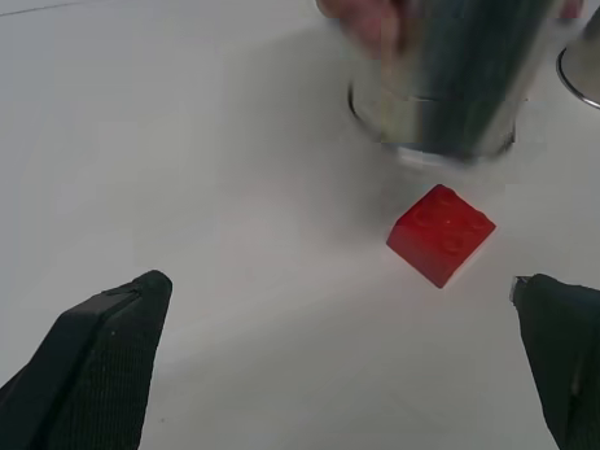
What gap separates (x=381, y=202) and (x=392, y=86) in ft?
0.265

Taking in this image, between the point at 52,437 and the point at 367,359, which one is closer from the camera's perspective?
the point at 52,437

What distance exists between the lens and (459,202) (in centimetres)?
22.4

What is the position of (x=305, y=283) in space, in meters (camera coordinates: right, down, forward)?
(0.002, 0.025, 0.218)

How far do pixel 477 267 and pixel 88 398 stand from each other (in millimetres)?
196

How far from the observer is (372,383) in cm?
19.5

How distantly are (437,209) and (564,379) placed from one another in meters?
0.145

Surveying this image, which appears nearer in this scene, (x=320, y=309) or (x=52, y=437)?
(x=52, y=437)

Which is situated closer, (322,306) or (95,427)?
(95,427)

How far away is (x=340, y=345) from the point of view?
204 millimetres

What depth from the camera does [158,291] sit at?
0.317 feet

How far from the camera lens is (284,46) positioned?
0.292 meters

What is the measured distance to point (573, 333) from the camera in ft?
0.256

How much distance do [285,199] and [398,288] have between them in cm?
6.6

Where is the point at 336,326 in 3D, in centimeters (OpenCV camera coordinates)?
(1.5, 4.2, 20.9)

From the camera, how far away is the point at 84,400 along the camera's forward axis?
0.208ft

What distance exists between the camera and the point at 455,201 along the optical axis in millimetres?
224

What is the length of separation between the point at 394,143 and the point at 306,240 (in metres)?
0.066

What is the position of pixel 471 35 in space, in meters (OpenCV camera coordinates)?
(0.048, -0.053, 0.144)

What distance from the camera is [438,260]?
213 mm

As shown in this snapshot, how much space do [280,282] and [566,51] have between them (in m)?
0.228
